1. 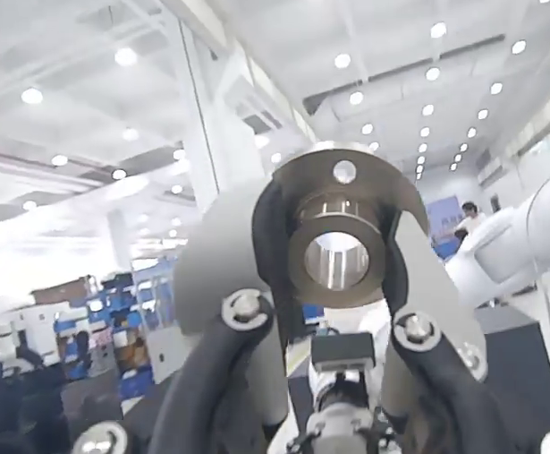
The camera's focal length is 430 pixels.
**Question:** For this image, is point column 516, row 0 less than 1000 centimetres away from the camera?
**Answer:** Yep

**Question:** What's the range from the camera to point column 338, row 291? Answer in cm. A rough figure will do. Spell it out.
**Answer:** Thirteen centimetres

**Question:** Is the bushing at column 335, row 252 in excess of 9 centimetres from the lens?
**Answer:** Yep

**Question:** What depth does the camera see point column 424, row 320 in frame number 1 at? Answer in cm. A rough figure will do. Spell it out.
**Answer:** Eight centimetres

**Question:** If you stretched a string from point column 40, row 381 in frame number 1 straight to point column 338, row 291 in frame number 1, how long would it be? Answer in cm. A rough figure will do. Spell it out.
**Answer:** Four hundred ninety-nine centimetres

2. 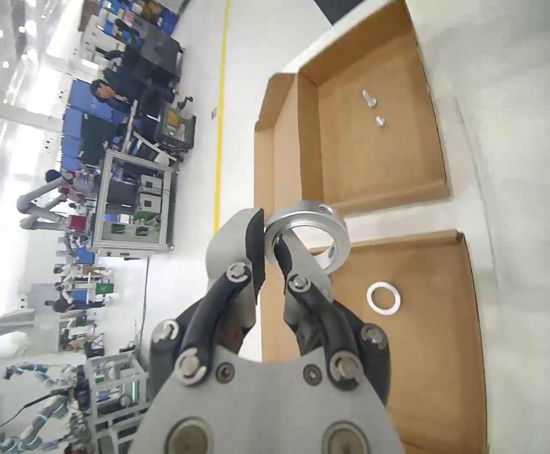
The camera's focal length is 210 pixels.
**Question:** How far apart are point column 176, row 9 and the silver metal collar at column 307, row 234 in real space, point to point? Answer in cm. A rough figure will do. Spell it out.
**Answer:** Six hundred sixty-five centimetres

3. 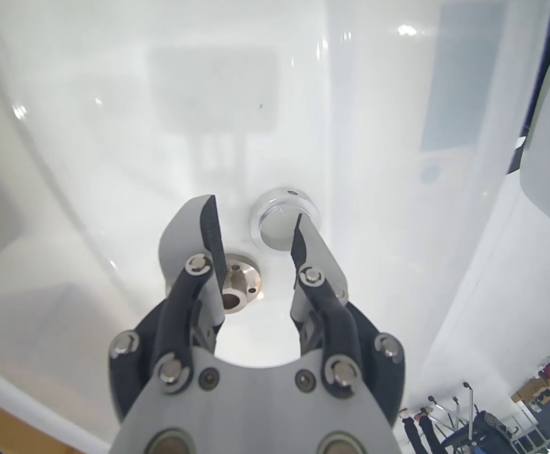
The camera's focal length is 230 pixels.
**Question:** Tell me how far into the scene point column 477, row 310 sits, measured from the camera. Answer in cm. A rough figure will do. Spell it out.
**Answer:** Thirty centimetres

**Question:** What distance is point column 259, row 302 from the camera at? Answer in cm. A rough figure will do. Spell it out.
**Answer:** Twenty-one centimetres

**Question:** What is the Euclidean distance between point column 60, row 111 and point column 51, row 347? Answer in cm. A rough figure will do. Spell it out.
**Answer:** Fifteen centimetres

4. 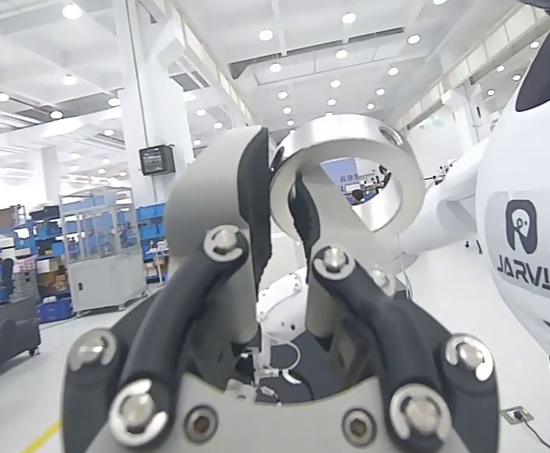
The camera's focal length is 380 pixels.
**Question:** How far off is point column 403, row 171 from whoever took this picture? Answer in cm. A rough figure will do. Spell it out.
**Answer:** Twelve centimetres

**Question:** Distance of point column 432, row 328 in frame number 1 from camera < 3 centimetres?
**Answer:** Nope

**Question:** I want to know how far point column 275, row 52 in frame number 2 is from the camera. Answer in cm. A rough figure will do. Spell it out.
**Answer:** One hundred seventy-eight centimetres

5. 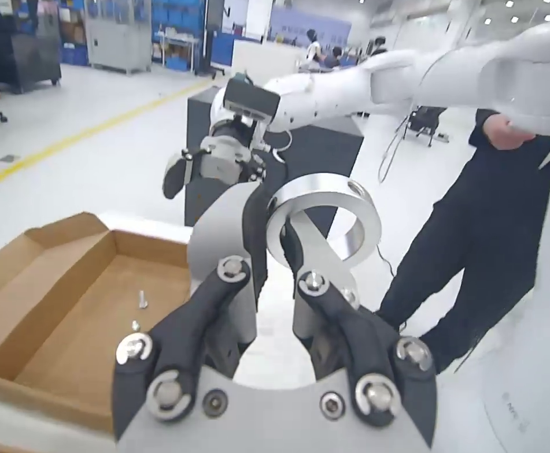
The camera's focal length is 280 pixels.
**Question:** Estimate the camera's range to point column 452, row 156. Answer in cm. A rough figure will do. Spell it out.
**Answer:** Four hundred forty-eight centimetres

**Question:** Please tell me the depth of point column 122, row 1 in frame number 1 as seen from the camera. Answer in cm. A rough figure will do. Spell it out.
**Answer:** Four hundred fifty-three centimetres

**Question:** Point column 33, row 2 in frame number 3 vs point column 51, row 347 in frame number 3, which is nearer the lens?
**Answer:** Point column 33, row 2 in frame number 3

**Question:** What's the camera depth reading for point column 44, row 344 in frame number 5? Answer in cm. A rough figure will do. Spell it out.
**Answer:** Forty-three centimetres

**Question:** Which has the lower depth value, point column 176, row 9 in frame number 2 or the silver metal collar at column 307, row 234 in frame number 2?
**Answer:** The silver metal collar at column 307, row 234 in frame number 2

